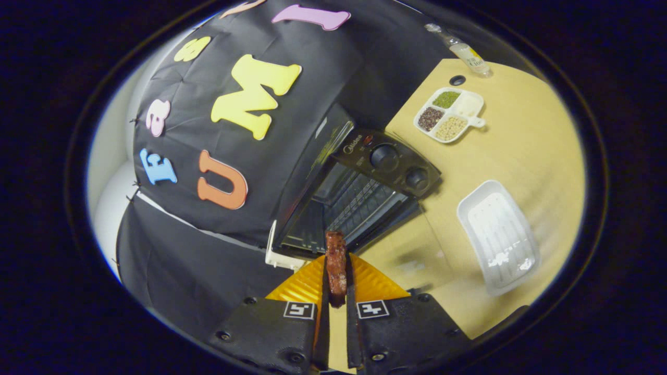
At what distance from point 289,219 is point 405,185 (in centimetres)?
21.3

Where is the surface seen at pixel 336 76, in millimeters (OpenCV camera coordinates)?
(-5, -457, 456)

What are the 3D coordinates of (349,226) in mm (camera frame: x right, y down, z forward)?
(26, 100, 389)

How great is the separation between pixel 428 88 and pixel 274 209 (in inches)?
33.94

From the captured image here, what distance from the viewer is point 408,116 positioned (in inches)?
16.82

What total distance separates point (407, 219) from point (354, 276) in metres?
0.260

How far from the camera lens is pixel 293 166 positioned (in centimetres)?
66.8

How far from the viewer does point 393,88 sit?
49.2 cm

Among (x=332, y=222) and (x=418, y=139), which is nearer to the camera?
(x=418, y=139)

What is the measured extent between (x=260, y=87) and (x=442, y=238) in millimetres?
747

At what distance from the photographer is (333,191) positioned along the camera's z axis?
530mm

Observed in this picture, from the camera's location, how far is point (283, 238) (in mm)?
328

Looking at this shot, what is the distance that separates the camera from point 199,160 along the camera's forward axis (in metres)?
0.592

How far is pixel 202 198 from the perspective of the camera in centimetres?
70.3

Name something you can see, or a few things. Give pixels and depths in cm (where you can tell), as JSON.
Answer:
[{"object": "white empty tray", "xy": [498, 237]}, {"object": "white block", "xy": [276, 258], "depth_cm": 57.2}, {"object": "wooden table", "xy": [526, 151]}, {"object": "white divided dish", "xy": [449, 114], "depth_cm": 27.2}, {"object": "wire rack", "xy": [359, 201]}, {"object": "black toaster oven", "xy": [365, 177]}]

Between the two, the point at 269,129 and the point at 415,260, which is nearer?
the point at 415,260

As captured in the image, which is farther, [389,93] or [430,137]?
[389,93]

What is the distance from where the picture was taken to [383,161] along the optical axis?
0.210 meters
